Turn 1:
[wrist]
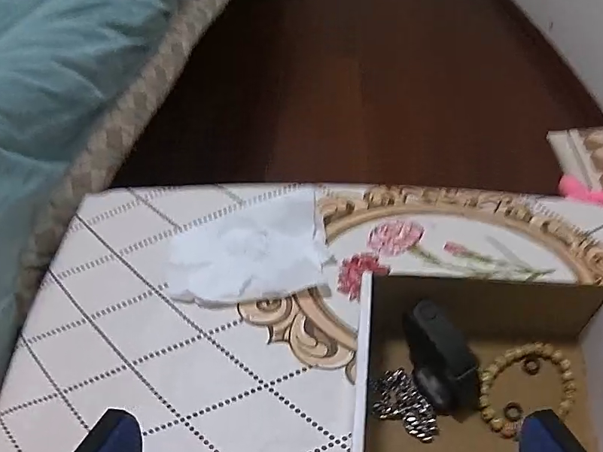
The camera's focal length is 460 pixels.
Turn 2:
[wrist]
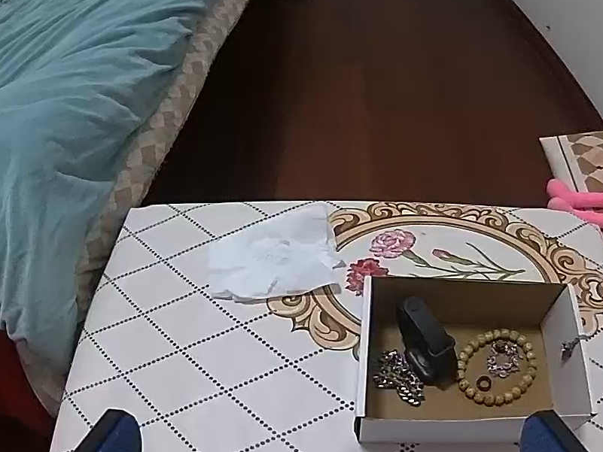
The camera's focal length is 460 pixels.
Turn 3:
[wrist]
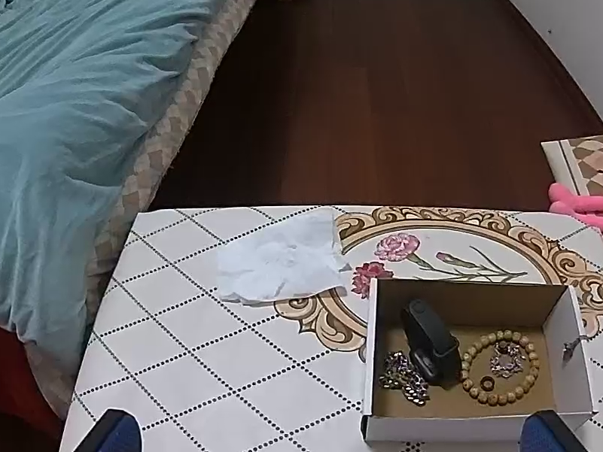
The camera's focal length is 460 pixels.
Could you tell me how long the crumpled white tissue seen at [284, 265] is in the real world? 0.131 m
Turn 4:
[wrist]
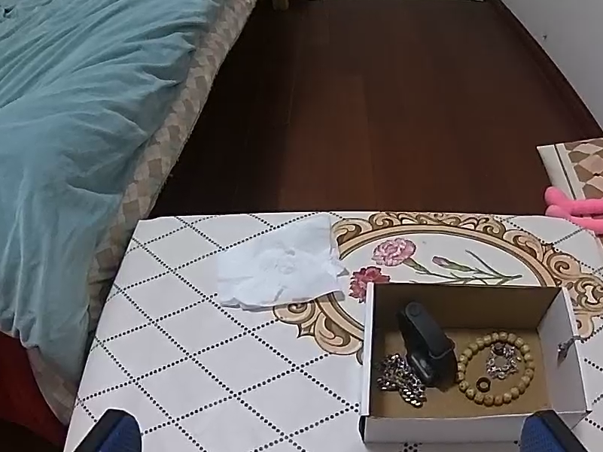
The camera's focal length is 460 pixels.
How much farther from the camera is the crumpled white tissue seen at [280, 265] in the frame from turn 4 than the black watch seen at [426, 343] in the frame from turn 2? 0.122 m
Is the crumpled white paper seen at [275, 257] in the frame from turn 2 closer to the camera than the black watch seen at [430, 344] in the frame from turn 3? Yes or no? No
